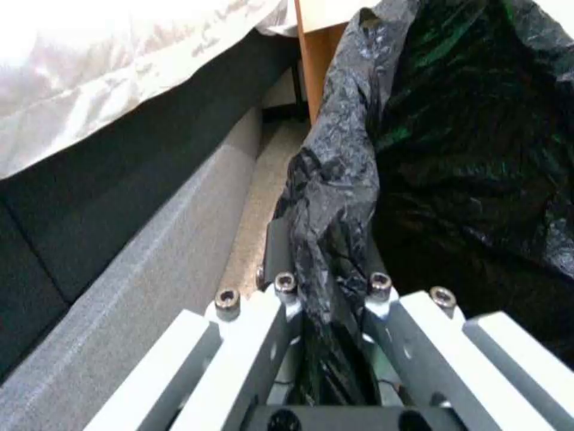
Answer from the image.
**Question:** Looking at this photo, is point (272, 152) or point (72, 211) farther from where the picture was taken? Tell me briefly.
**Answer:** From the camera's viewpoint, the farther of point (272, 152) and point (72, 211) is point (272, 152).

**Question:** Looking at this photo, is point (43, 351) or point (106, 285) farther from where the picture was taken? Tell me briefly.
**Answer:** From the camera's viewpoint, the farther of point (43, 351) and point (106, 285) is point (106, 285).

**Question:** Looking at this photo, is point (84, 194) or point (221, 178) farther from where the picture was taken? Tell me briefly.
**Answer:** From the camera's viewpoint, the farther of point (84, 194) and point (221, 178) is point (221, 178).

